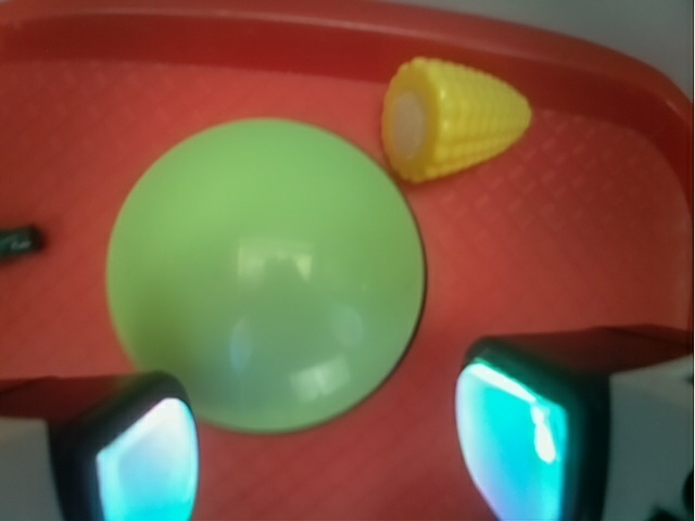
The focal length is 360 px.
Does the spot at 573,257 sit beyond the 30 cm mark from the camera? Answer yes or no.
no

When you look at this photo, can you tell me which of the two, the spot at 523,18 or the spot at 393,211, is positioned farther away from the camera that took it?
the spot at 523,18

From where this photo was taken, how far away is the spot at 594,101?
11.3 cm

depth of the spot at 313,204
7.7 cm

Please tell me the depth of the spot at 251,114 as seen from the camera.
11.3 cm

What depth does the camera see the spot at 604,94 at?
11.1 cm

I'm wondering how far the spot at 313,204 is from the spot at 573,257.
9.4 cm

